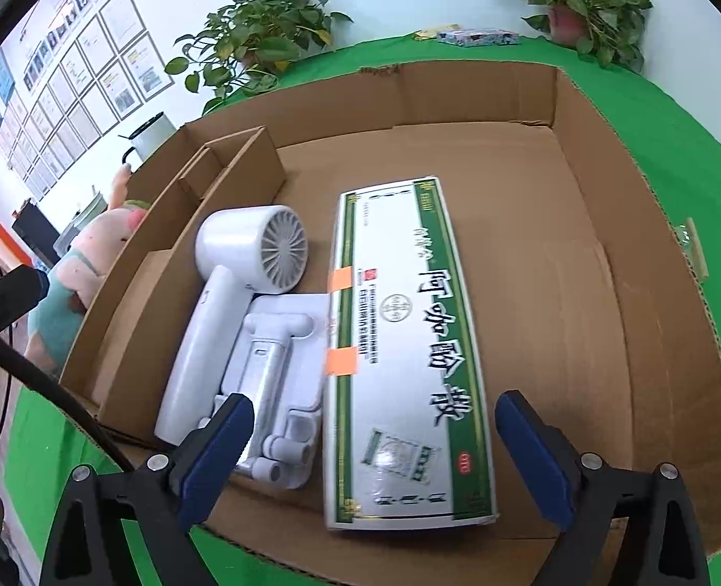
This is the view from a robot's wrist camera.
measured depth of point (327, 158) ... 28.1 centimetres.
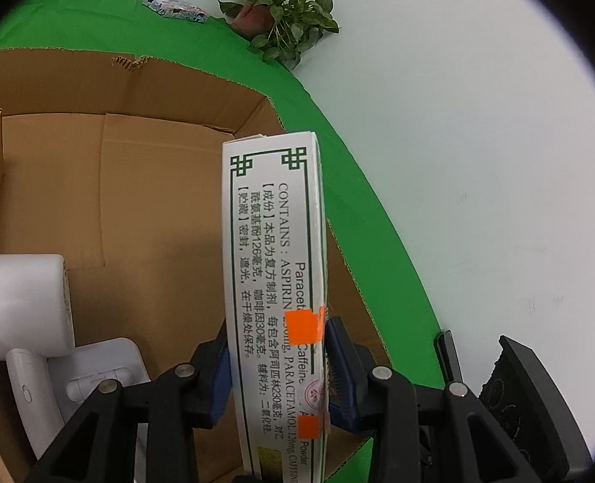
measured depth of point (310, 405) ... 8.6 centimetres.
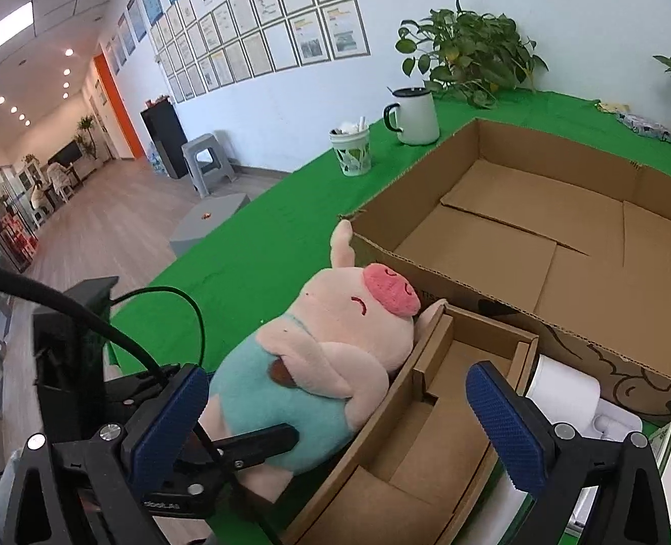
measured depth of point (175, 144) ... 305.1 centimetres.
